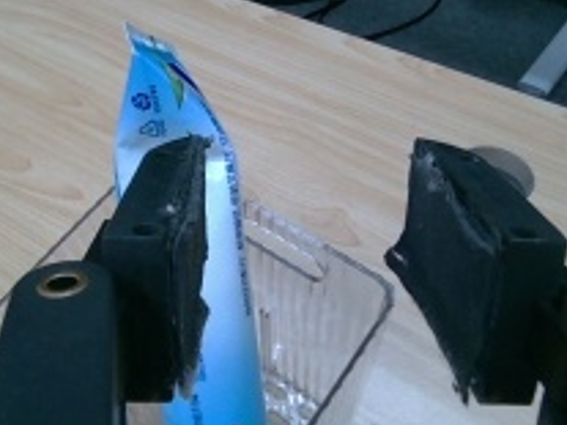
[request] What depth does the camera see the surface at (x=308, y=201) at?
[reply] Roughly 14.3 inches.
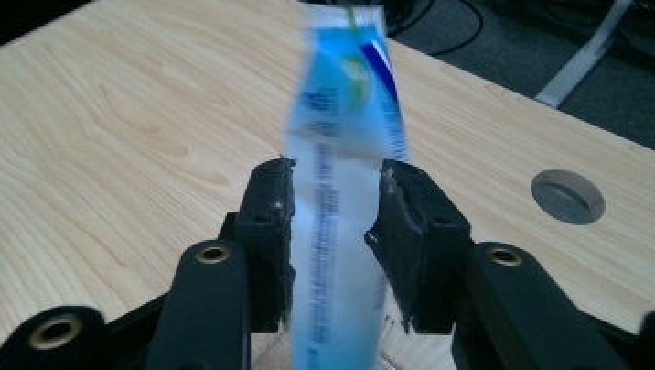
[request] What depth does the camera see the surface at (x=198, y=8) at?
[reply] Roughly 18.2 inches.
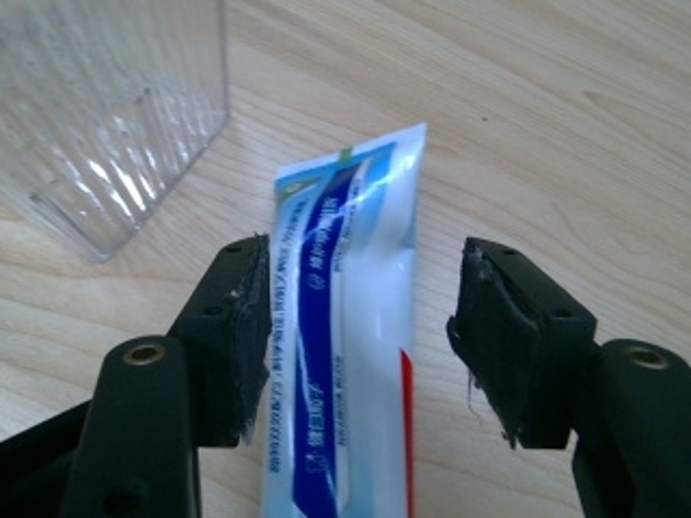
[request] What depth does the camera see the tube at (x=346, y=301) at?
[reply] Roughly 5.4 inches.
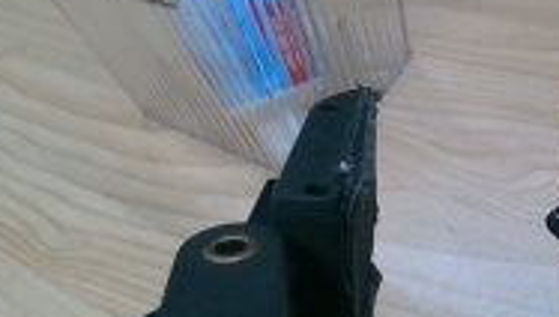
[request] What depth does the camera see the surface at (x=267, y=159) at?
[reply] Roughly 10.1 inches.
